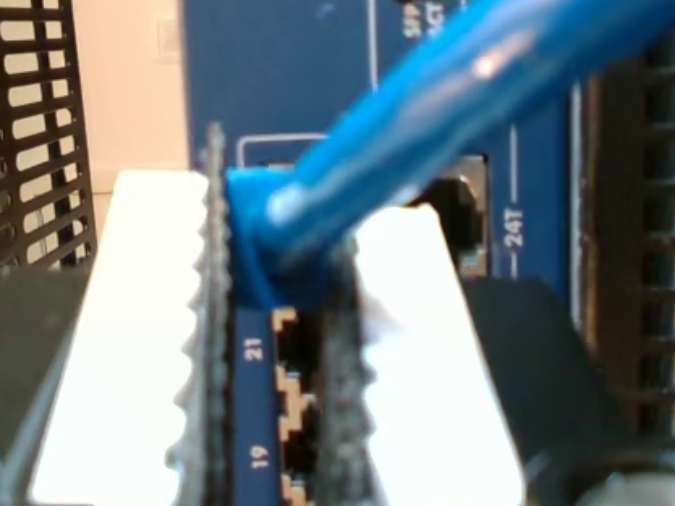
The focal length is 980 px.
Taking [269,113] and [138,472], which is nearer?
[138,472]

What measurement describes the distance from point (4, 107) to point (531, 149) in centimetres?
35.1

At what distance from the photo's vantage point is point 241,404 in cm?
12.1

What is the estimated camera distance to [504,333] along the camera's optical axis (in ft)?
0.281

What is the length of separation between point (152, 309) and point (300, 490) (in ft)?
0.151

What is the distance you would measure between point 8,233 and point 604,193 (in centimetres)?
35.7

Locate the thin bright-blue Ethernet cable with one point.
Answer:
(538, 5)

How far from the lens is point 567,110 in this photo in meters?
0.110

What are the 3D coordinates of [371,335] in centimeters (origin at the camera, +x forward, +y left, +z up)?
(8.4, -0.3, -0.7)

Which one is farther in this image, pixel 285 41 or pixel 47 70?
pixel 47 70

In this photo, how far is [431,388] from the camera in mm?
78

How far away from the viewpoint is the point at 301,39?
4.34 inches

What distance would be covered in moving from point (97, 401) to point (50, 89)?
0.429 m

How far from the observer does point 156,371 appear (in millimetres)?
77

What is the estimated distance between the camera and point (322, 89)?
11.1 centimetres

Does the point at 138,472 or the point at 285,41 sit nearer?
the point at 138,472

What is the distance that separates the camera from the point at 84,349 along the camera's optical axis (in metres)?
0.080

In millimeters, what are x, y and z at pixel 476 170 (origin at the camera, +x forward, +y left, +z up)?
(112, -16, 9)
